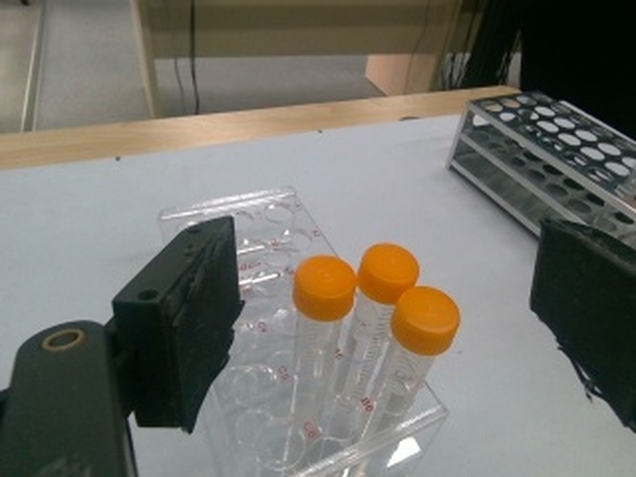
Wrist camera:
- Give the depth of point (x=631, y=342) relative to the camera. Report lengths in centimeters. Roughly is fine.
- 7 cm.
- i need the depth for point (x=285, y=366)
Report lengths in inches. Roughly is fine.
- 7 in.
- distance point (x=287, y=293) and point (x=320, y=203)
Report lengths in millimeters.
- 176 mm.
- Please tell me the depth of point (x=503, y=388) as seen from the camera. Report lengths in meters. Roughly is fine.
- 0.25 m.
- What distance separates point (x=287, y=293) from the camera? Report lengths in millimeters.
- 205 mm.
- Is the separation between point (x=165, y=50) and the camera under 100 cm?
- No.
